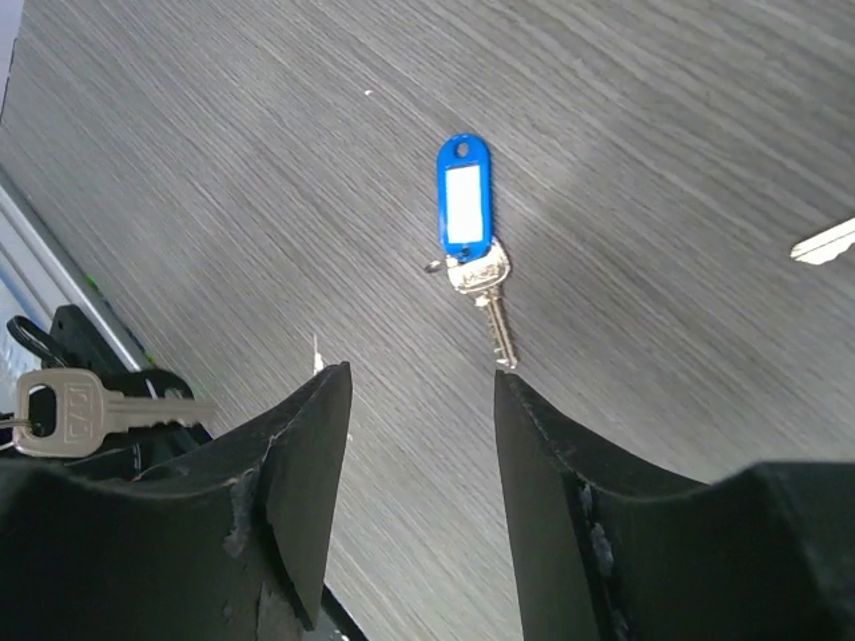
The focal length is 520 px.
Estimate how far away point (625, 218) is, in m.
0.176
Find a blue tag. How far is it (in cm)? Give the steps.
Position in the image: (464, 156)
Endpoints: (462, 134), (467, 260)
Size in pixels = sqrt((467 - 462)^2 + (260 - 134)^2) = 126 px
Physical size ≈ 4.8 cm
Depth = focal length * physical size / size in pixels = 520 * 4.8 / 126 = 19.8 cm
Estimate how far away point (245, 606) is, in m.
0.072
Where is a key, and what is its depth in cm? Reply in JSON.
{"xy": [70, 441], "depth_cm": 26.3}
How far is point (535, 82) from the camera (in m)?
0.183
